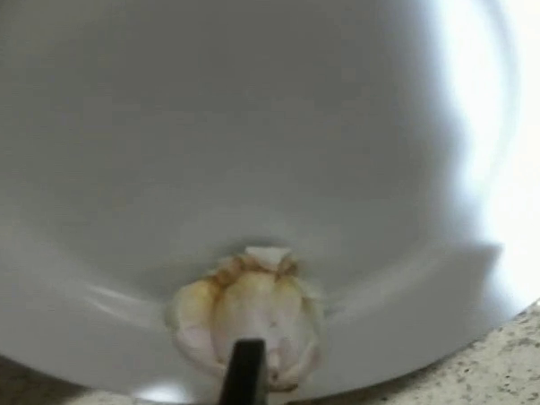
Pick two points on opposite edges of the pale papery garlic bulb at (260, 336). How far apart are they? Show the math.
Real size ~ 4.8 cm
Opposite edges: (213, 268), (295, 388)
Size in pixels = sqrt((295 - 213)**2 + (388 - 268)**2) = 145 px
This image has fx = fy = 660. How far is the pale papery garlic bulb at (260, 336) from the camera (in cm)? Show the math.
Distance from the camera = focal length * real size / size in pixels = 660 * 4.8 / 145 = 21.8 cm
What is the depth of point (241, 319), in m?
0.204
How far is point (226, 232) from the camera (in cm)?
20.8
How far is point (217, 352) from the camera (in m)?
0.209
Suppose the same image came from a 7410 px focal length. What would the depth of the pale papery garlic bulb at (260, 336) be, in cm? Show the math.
Distance from the camera = focal length * real size / size in pixels = 7410 * 4.8 / 145 = 245.3 cm
